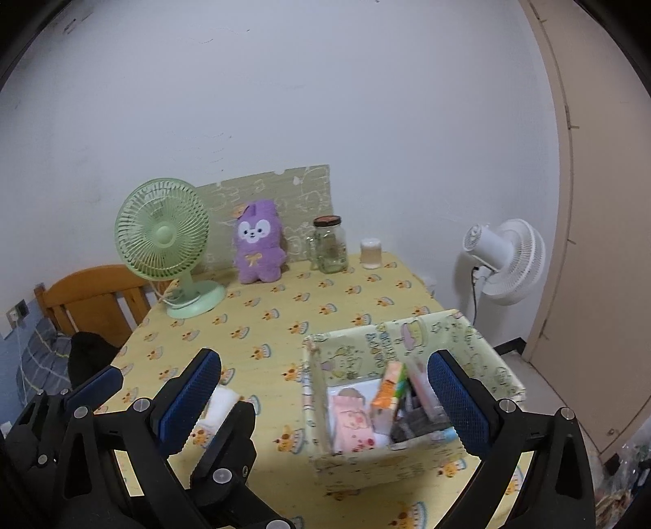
<question>Estimate the camera's range to the fabric basket near x=468, y=334. Use cm. No need to be exact.</question>
<answer>approx. 25 cm</answer>
<question>Checking: how far is the spot at x=458, y=312 from my camera right now, in cm? No need to be exact.</question>
<answer>approx. 28 cm</answer>
<question>What distance is the spot at x=523, y=259 from the camera at, in cm? No need to be exact.</question>
<answer>approx. 55 cm</answer>
<question>Let me know the depth of the spot at x=333, y=146. Use cm. No need to be exact.</question>
<answer>approx. 63 cm</answer>
<question>If I drew a straight line from the spot at x=274, y=79 to the fabric basket near x=468, y=334, how long would it be, in cm? No need to be exact.</question>
<answer>approx. 74 cm</answer>
